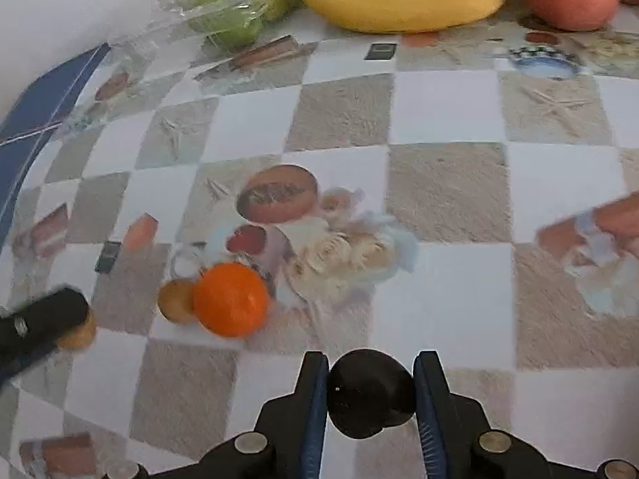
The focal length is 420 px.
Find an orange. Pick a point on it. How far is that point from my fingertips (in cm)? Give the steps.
Where the fingertips would meet: at (369, 372), depth: about 12.9 cm
Orange: at (229, 294), depth: about 18.6 cm
Ahead = object depth - fingertip depth = 18.6 - 12.9 = 5.7 cm
Right of the fingertips: about -6.4 cm
Down from the fingertips: about -1.9 cm
Distance = sqrt(ahead^2 + right^2 + down^2) = sqrt(5.7^2 + (-6.4)^2 + (-1.9)^2) = 8.8 cm
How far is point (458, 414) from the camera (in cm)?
8.8
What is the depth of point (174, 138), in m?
0.288
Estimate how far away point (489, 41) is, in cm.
26.2
